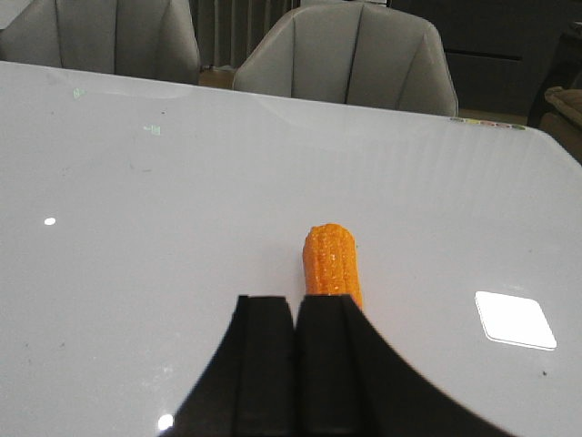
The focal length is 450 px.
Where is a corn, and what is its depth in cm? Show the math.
Position in the image: (330, 266)
Opposite edges: (304, 271), (356, 264)
Apparent size = √((356 − 304)² + (271 − 264)²) = 52 px
Real size ≈ 4.2 cm
Depth = focal length × real size / apparent size = 450 × 4.2 / 52 = 36.3 cm
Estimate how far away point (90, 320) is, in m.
0.335
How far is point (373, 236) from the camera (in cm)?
47.1
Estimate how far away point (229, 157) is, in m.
0.619
